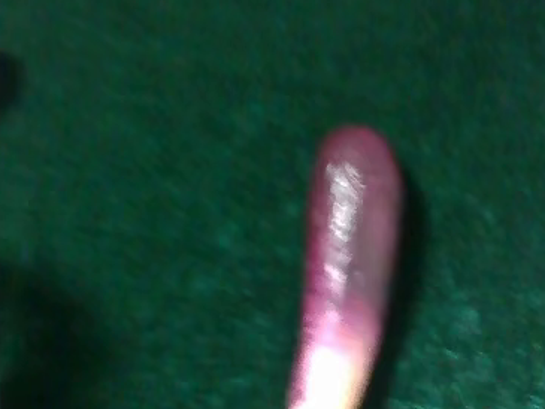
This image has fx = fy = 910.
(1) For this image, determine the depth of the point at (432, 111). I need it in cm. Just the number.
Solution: 46.6
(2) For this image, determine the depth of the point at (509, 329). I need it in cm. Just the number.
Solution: 44.0
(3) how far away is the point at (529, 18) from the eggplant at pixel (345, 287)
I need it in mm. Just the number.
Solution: 196
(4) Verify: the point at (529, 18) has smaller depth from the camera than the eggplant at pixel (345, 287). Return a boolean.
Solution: False
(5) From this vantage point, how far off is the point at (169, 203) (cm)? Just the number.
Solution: 44.0
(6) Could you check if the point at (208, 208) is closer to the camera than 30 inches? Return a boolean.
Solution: True
